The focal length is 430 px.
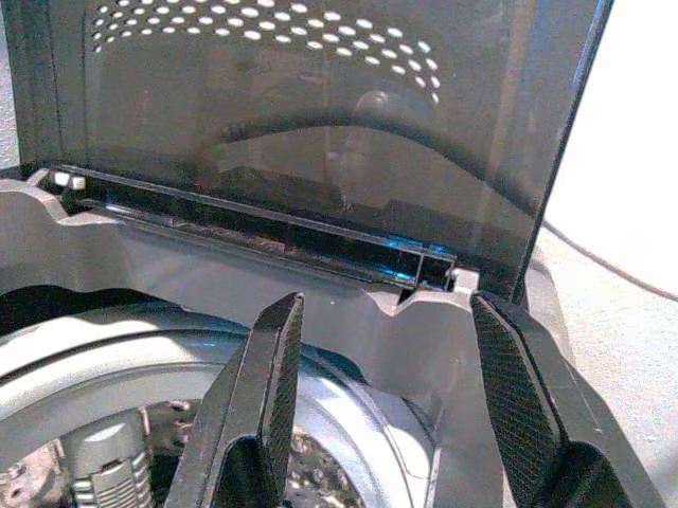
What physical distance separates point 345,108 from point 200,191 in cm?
15.7

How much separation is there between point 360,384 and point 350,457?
2.64 inches

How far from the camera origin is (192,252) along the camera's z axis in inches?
13.70

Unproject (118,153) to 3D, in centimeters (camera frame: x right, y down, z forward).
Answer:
(-20.3, -8.7, 39.2)

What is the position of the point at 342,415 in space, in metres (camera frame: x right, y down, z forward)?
(0.003, 0.137, 0.353)

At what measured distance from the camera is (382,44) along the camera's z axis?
10.68 inches

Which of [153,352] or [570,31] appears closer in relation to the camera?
[570,31]

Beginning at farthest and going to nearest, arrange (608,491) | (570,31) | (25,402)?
(25,402), (570,31), (608,491)

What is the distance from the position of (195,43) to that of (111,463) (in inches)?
18.26

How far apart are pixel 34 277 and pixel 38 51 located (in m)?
0.198

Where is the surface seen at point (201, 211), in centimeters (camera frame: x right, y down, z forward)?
(-11.7, -3.2, 36.5)

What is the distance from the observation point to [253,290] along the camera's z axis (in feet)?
1.110

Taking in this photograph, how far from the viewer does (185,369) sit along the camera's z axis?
0.437 meters

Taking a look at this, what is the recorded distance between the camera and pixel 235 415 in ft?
0.235

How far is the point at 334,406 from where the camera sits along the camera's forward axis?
0.357m

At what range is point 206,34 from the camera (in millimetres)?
314

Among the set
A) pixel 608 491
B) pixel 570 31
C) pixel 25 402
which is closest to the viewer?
pixel 608 491

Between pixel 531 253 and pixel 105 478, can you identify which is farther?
pixel 105 478

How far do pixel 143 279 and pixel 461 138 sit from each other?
0.969ft

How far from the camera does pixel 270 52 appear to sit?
0.300 meters

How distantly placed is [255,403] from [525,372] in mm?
49

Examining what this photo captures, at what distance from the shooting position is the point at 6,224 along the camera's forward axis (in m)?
0.368

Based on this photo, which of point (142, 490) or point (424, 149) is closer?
point (424, 149)
